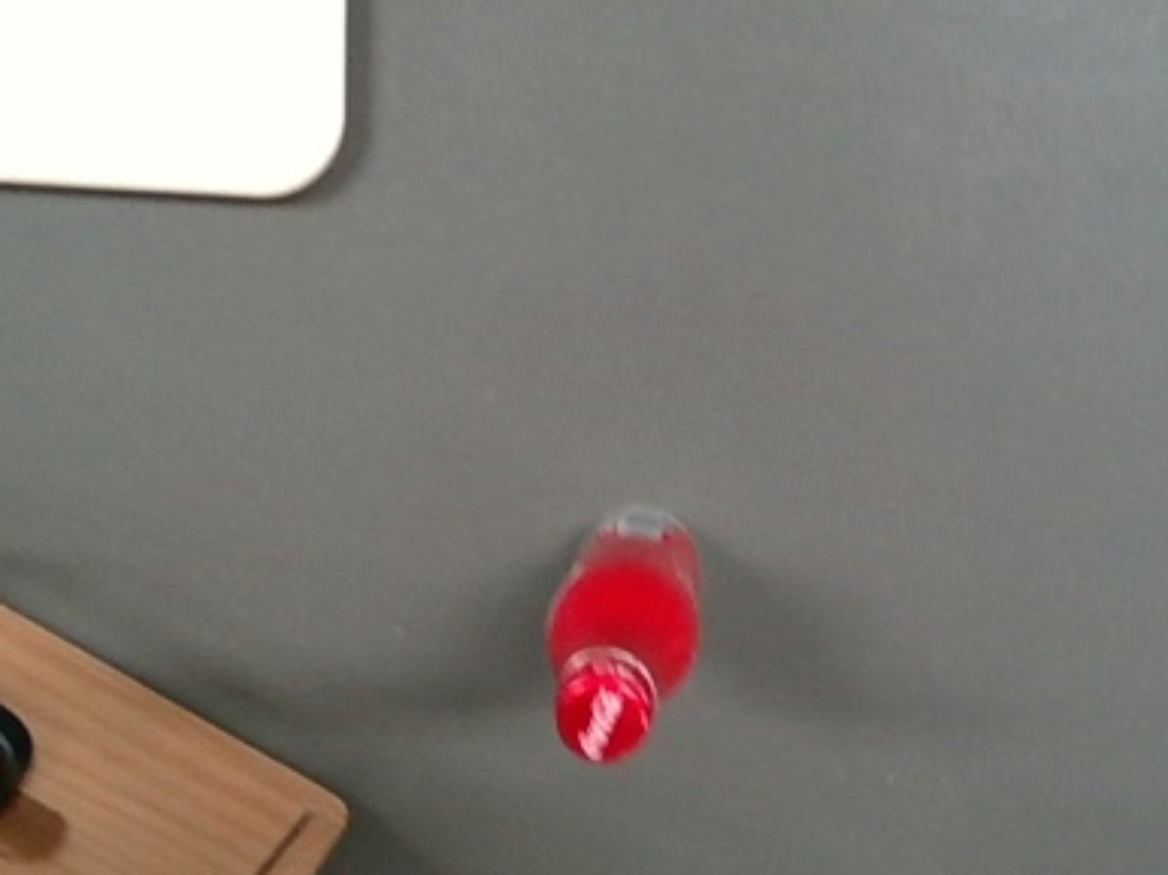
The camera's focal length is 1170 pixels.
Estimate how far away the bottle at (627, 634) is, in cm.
40.3
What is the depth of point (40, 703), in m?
0.460
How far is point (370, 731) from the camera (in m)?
0.524
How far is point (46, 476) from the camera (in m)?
0.503
